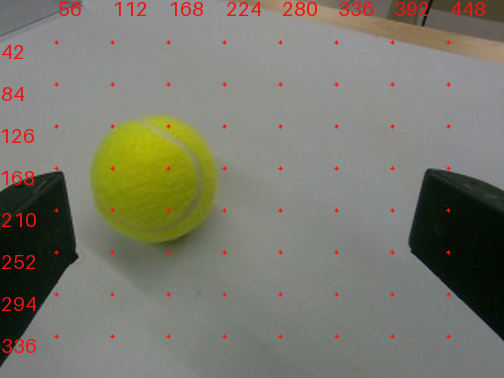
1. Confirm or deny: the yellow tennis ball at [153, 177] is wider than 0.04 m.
yes
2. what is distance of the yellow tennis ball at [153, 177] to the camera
0.154 m
